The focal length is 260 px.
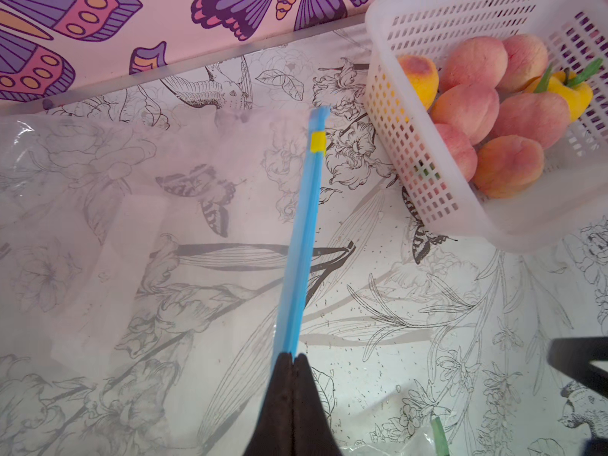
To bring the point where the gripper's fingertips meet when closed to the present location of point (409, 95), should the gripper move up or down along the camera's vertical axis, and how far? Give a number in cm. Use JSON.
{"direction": "up", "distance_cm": 15.9}

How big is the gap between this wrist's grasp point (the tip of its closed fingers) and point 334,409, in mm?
194

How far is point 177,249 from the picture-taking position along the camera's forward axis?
10.03 inches

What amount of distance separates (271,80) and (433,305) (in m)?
0.327

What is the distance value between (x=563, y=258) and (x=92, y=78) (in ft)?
2.081

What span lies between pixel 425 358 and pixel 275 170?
254 millimetres

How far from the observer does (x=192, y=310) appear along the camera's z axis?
244 mm

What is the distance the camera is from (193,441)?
0.219 m

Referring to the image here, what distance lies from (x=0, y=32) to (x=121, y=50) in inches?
3.82

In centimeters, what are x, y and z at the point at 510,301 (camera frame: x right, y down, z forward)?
(24.8, 8.3, 32.0)

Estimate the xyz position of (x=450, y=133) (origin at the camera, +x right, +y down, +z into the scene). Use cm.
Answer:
(15.2, -9.3, 27.2)

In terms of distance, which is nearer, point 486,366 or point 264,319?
point 264,319

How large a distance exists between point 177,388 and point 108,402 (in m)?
0.055

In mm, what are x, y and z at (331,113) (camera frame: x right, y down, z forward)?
(36, -142, 339)

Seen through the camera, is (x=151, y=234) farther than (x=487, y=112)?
No

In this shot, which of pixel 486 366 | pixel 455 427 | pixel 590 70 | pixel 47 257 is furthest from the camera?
pixel 590 70

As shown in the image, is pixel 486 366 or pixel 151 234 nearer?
pixel 151 234

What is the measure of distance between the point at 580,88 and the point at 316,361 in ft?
1.477

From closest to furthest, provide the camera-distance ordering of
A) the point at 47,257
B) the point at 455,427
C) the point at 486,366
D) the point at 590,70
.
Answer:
the point at 47,257 < the point at 455,427 < the point at 486,366 < the point at 590,70

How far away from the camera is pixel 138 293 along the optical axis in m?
0.237

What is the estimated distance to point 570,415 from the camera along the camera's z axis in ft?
0.973

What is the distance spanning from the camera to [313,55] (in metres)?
0.358

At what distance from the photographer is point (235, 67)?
1.070 ft

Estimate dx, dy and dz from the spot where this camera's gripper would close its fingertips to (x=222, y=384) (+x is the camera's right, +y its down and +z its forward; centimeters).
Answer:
(-7.1, 8.6, 13.8)

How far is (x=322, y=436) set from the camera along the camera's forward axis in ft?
0.200

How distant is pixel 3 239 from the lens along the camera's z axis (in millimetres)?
225

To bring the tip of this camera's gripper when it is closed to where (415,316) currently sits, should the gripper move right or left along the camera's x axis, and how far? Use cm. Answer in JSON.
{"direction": "right", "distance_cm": 12.6}
